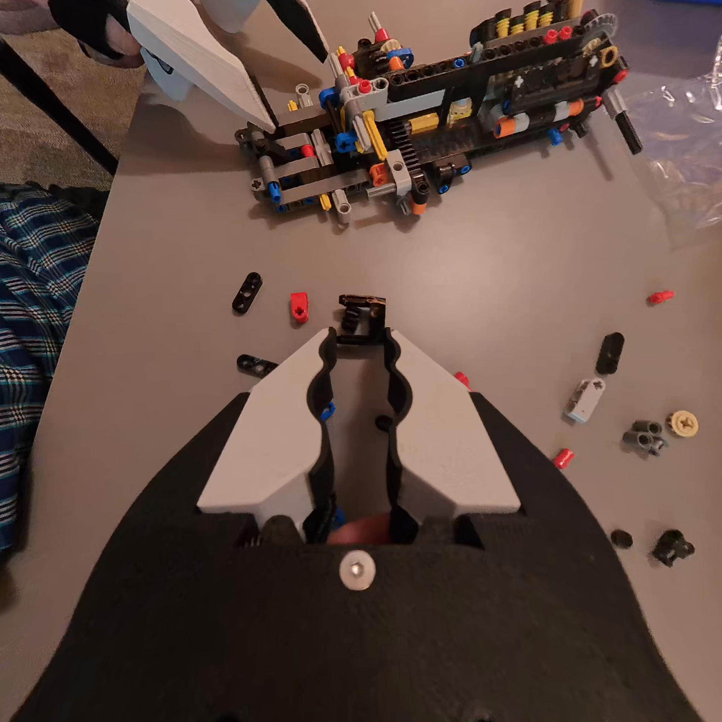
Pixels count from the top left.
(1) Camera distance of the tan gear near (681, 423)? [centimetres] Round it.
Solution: approximately 15 centimetres
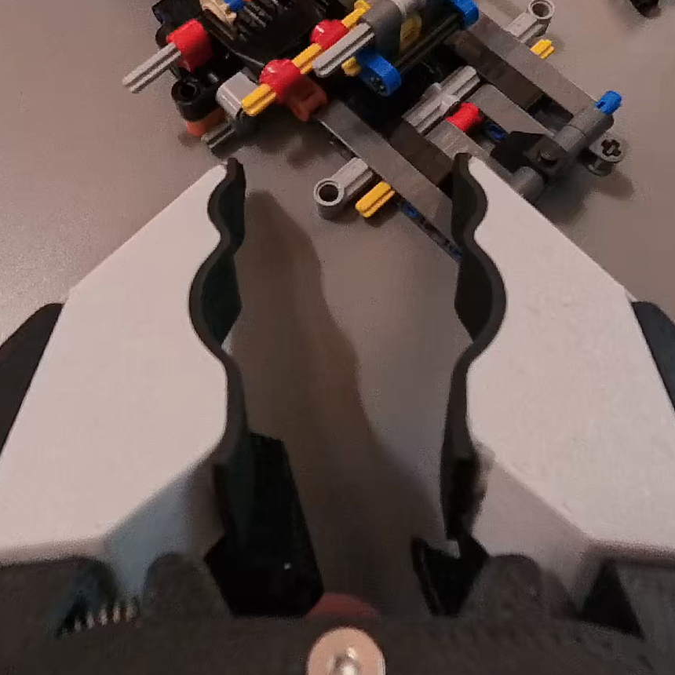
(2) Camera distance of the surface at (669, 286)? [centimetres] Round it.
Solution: approximately 15 centimetres
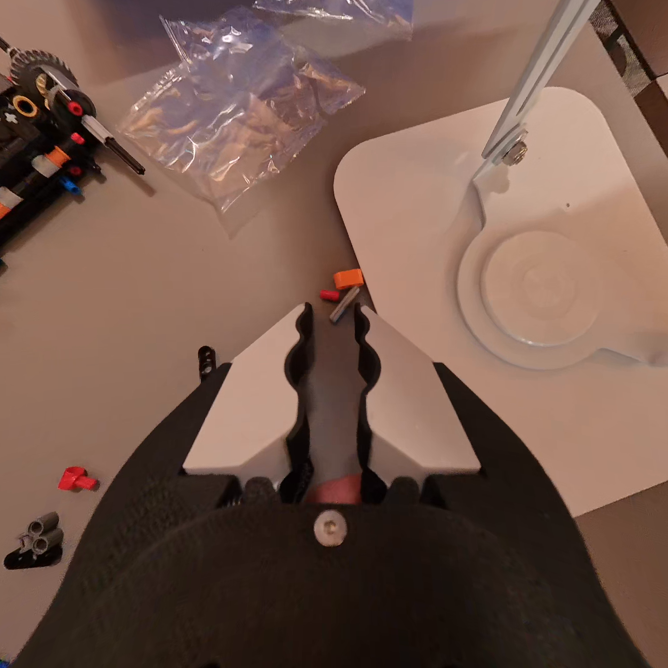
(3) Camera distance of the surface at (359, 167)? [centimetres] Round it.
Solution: approximately 16 centimetres
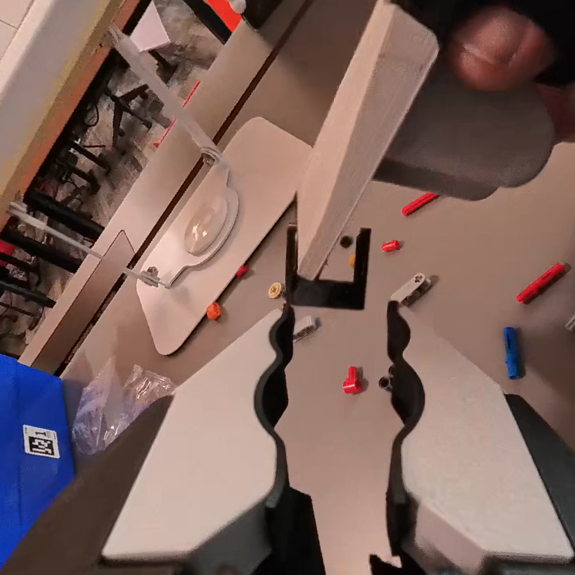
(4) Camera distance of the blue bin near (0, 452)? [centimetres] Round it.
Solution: approximately 38 centimetres
